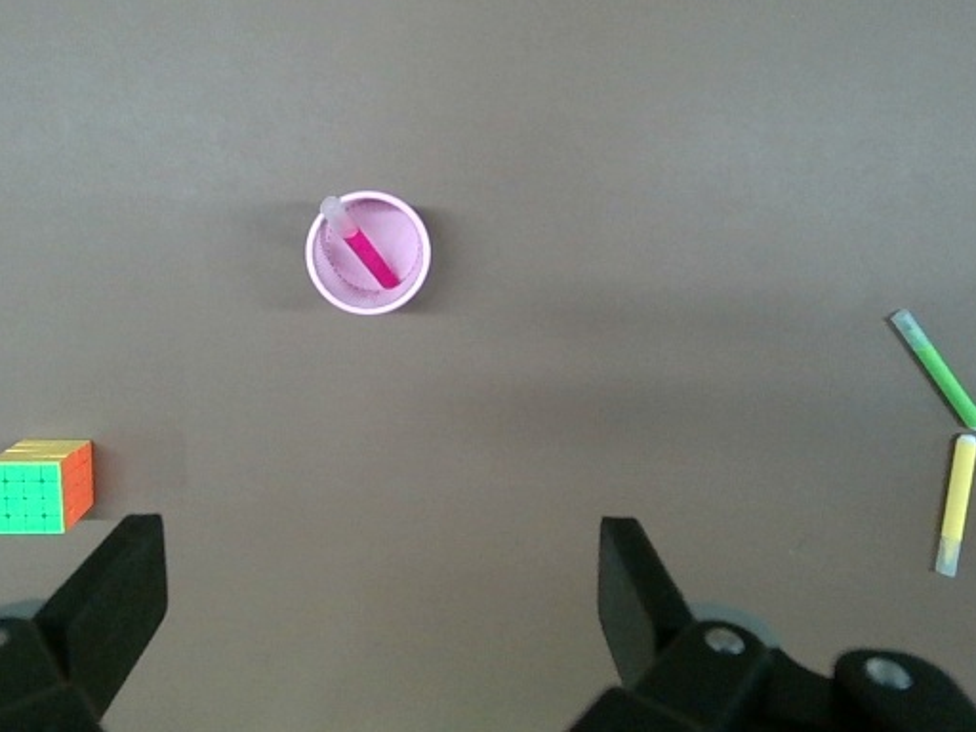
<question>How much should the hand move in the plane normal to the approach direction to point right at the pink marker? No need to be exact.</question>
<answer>Left 55 millimeters / up 73 millimeters</answer>
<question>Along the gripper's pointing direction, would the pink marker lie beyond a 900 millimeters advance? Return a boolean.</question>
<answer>False</answer>
